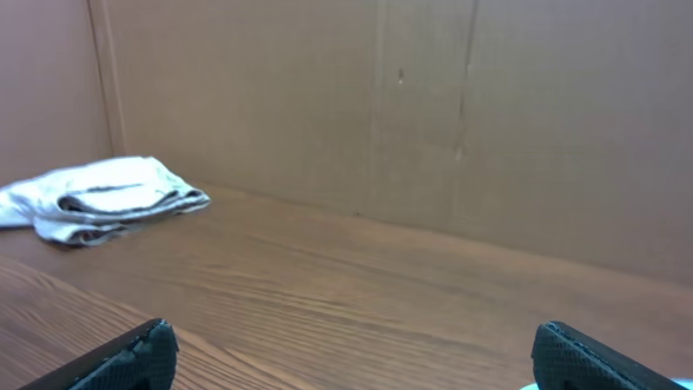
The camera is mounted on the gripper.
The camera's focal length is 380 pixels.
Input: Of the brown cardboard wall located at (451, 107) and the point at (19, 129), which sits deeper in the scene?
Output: That's the point at (19, 129).
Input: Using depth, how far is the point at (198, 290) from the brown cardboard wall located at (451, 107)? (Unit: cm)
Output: About 44.4 centimetres, straight-line.
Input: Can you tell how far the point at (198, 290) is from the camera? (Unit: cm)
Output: The point at (198, 290) sits about 47.3 centimetres away.
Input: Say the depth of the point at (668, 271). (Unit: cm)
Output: The camera is 52.2 centimetres from the point at (668, 271).
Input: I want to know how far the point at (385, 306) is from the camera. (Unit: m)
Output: About 0.452 metres from the camera.
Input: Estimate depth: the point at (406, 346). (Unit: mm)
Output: 390 millimetres or so.
